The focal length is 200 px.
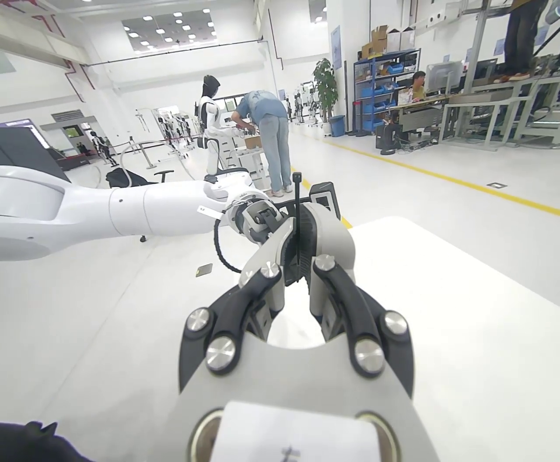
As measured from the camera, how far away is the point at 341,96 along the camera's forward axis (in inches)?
192.45

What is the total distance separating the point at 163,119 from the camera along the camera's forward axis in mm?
5224

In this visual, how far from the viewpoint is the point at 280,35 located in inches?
216.65

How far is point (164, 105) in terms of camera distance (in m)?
5.477

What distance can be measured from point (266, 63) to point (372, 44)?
10.780 feet

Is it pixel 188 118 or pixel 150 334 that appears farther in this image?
pixel 188 118

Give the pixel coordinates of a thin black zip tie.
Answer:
[297, 205]

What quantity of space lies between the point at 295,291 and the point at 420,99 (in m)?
4.068

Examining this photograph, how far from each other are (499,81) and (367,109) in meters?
2.161

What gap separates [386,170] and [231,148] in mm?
2332

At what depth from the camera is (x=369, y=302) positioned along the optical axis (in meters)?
0.077

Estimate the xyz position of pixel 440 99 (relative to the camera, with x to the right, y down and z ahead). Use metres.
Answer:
(2.322, -1.889, 3.146)

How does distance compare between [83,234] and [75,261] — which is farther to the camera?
[75,261]

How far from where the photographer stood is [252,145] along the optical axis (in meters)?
2.768

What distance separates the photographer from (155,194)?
1.013 ft

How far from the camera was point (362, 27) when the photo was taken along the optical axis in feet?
13.022

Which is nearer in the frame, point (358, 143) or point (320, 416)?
point (320, 416)

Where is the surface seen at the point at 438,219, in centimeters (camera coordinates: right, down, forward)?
(124.0, 2.9, 170.0)
